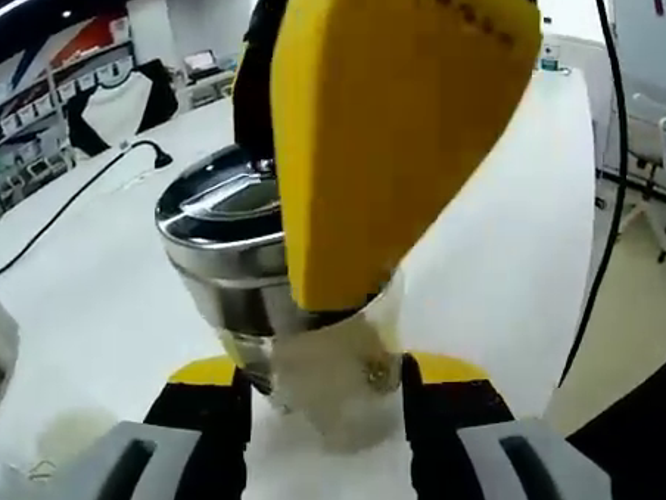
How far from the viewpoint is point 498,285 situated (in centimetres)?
18.0

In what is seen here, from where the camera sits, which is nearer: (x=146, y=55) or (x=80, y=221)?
(x=80, y=221)

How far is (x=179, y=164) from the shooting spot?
478 mm

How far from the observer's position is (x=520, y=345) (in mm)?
143

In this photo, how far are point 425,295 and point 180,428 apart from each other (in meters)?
0.157

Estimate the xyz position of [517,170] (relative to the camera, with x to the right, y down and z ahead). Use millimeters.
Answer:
(204, -83, 289)

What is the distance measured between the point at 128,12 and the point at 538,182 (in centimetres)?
551.1

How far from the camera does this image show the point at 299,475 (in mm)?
112

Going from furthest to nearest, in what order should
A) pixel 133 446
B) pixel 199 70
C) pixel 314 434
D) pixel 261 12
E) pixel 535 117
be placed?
pixel 199 70 > pixel 535 117 > pixel 314 434 > pixel 261 12 > pixel 133 446

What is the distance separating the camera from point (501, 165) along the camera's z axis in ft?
0.991

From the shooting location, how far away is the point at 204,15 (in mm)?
3777

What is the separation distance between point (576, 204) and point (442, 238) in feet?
0.495

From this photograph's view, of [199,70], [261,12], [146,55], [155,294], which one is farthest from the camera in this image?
[146,55]

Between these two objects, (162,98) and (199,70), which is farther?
(199,70)

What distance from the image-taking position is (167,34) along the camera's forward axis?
3486 mm

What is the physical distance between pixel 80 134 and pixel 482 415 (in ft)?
4.448

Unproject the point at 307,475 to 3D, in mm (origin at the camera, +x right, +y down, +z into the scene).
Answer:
(-11, 102, 112)

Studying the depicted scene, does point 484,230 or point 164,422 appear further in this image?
point 484,230

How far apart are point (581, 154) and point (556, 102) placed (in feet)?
1.113

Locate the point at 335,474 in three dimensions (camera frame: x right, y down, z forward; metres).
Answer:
(0.001, 0.100, 0.112)

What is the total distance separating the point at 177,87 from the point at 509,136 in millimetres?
3140

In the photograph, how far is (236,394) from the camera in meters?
0.088

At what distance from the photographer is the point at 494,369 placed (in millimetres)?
137
